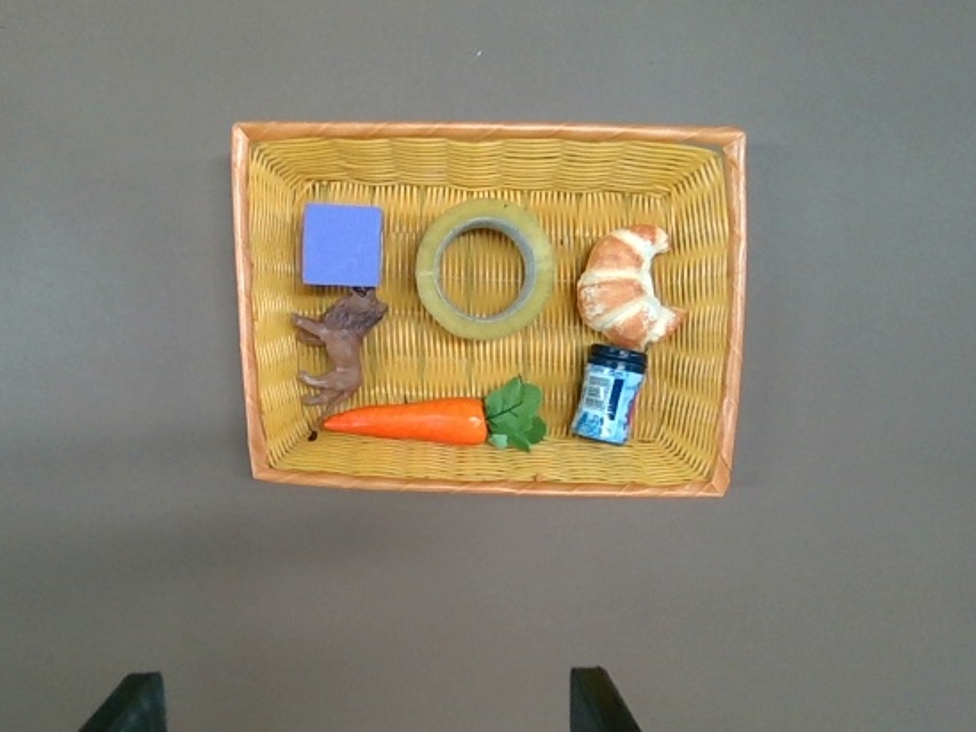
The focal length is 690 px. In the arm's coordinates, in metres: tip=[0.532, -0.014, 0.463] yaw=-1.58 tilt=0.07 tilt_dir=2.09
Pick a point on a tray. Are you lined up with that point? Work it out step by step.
Tray: at (255, 301)
Spot straight below the gripper: (430, 423)
Gap right in the picture ≈ -0.138 m
Gap up in the picture ≈ 0.103 m
Picture right, in the arm's axes = (cos(yaw), sin(yaw)) = (cos(-1.58), sin(-1.58)) = (-0.009, -1.000)
Picture up, in the arm's axes = (-sin(yaw), cos(yaw)) = (1.000, -0.009)
Move = gap right × picture right + gap up × picture up = -0.138 × (-0.009, -1.000) + 0.103 × (1.000, -0.009) = (0.104, 0.137) m
New position = tip + move = (0.532, -0.014) + (0.104, 0.137) = (0.636, 0.123) m
Length of the move = √(0.104² + 0.137²) = 0.172 m
Lined up (within 0.02 m)? 0.172 ≥ 0.02, so no
